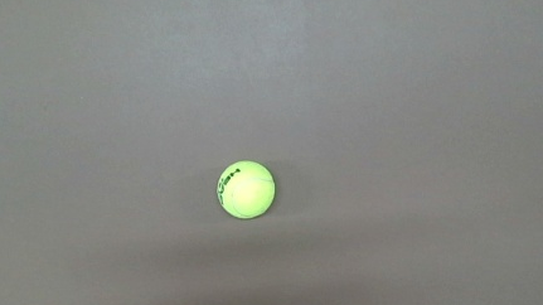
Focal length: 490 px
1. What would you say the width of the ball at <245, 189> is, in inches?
~2.5 inches
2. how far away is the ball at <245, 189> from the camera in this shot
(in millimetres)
~536 millimetres
